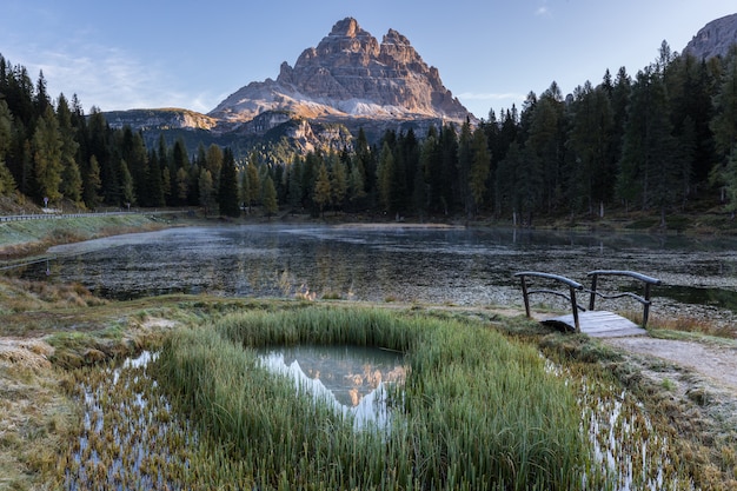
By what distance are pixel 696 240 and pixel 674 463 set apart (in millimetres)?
50322

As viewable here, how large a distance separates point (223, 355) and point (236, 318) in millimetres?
4379

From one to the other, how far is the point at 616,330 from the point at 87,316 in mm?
16022

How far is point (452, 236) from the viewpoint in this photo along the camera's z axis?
2537 inches

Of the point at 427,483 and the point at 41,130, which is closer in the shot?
the point at 427,483

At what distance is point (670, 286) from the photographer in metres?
23.1

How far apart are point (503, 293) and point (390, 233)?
162ft

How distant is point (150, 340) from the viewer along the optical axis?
12.6 m

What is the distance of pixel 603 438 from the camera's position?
6.45 m

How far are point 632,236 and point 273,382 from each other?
57.0m

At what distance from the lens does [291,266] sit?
33875mm

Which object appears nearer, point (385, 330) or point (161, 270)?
point (385, 330)

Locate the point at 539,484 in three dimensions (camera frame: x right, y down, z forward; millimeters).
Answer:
(2049, 2859, 5172)

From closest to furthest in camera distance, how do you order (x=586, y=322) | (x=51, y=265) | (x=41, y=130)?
1. (x=586, y=322)
2. (x=51, y=265)
3. (x=41, y=130)

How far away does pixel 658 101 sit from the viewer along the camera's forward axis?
63219 millimetres

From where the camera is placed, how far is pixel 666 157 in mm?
56656

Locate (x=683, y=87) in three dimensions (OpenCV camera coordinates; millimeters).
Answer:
(50489, -25291, 69312)

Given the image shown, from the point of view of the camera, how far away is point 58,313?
14.6m

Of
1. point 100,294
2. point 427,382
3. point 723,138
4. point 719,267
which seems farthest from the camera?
point 723,138

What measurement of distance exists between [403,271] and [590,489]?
26.0 meters

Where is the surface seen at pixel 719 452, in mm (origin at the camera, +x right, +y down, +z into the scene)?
(4639, 2735, 5707)

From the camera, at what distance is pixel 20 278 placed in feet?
87.7

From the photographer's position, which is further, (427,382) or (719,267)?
(719,267)
